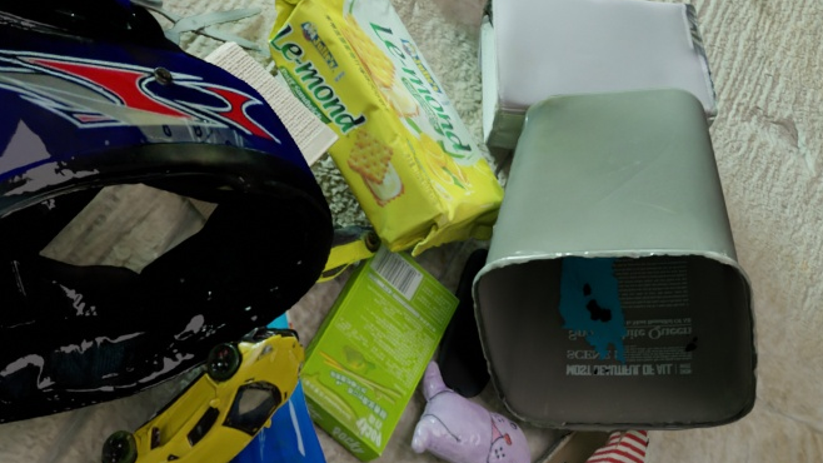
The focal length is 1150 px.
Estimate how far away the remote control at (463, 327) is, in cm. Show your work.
Edges: (470, 254), (472, 398)
Real size across the view ≈ 11.8 cm
Size in the image = √((472 − 470)² + (398 − 254)²) = 144 px
Distance = focal length × real size / size in the image = 1150 × 11.8 / 144 = 94.2 cm
